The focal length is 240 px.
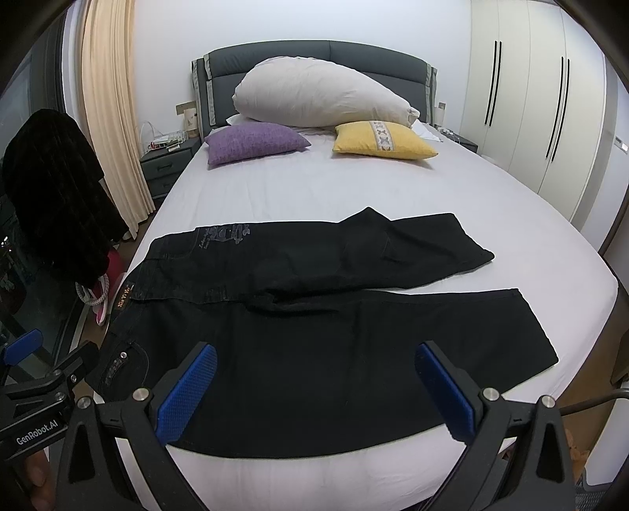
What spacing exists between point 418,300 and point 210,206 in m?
0.55

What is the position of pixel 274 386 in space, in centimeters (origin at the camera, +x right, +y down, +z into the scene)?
(-4.9, 14.1, 27.0)

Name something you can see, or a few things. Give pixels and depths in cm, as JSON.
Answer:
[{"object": "purple cushion", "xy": [256, 142], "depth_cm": 84.7}, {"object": "large white pillow", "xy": [319, 94], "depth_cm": 103.2}, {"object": "yellow cushion", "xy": [381, 140], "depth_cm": 85.3}]

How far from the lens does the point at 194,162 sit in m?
0.88

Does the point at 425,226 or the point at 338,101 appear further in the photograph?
the point at 338,101

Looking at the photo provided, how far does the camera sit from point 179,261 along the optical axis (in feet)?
1.35

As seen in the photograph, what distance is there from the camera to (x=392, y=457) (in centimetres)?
20.7

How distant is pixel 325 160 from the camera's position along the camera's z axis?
0.84 meters

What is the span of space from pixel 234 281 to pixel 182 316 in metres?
0.10

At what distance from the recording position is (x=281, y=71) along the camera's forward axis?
40.79 inches

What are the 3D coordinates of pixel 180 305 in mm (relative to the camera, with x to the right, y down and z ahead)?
(-214, 54, 342)

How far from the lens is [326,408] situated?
25.2cm

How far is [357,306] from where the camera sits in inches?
14.19

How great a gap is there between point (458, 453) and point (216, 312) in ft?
1.30

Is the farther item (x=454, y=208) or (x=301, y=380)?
(x=454, y=208)

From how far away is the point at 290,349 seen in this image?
30.9 centimetres

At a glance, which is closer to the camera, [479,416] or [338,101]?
[479,416]

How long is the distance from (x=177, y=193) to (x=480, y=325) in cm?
86.4
